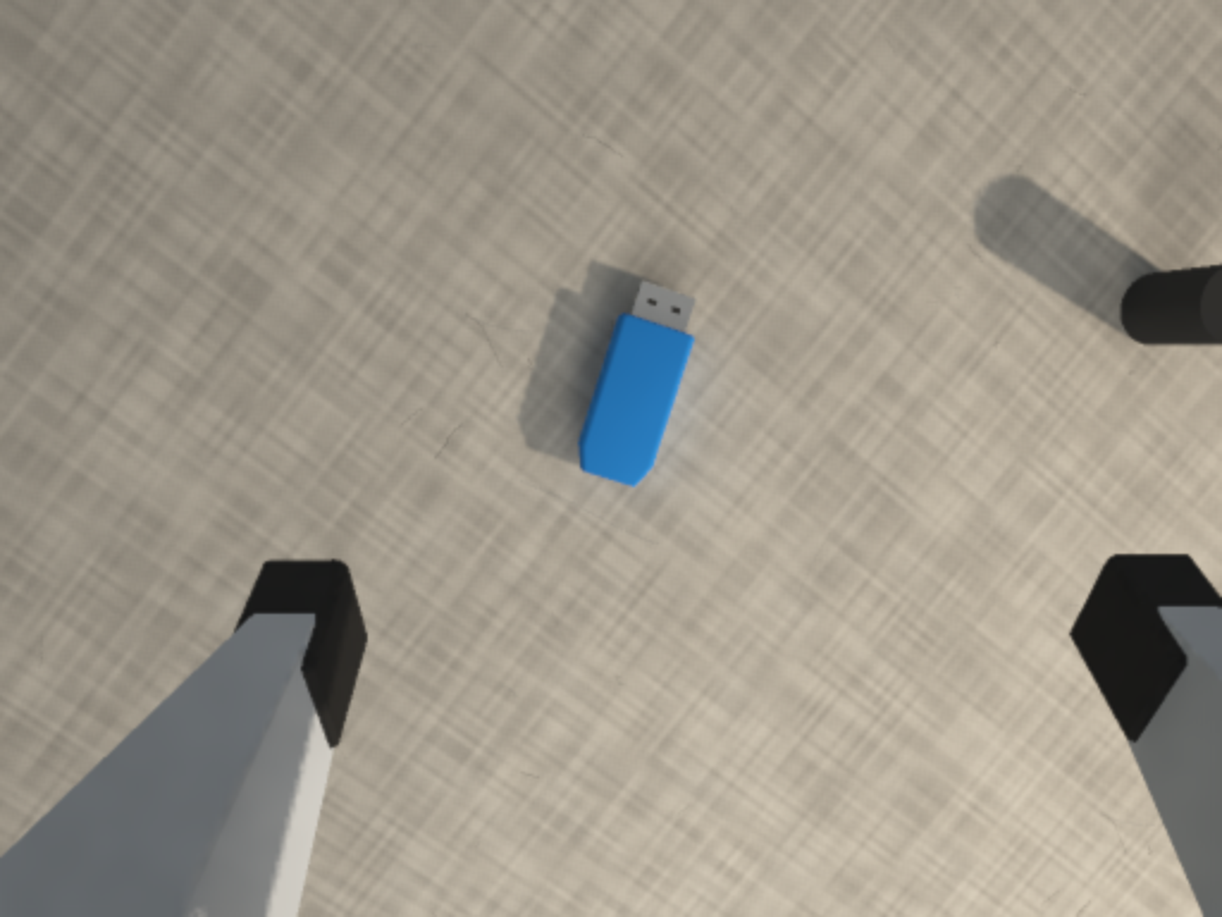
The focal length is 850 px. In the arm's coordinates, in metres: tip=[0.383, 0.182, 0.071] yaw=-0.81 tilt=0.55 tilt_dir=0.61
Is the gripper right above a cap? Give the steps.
Cap: at (1175, 309)
Spot straight below the gripper: (622, 466)
Offset right in the picture ≈ 0.133 m
Offset up in the picture ≈ 0.037 m
Picture right, in the arm's axes = (cos(yaw), sin(yaw)) = (cos(-0.81), sin(-0.81)) = (0.689, -0.724)
Picture up, in the arm's axes = (-sin(yaw), cos(yaw)) = (0.724, 0.689)
Move = offset right × picture right + offset up × picture up = 0.133 × (0.689, -0.724) + 0.037 × (0.724, 0.689) = (0.118, -0.071) m
New position = tip + move = (0.383, 0.182) + (0.118, -0.071) = (0.501, 0.111) m
Length of the move = √(0.118² + (-0.071)²) = 0.138 m
Lined up (within 0.02 m)? 0.138 ≥ 0.02, so no
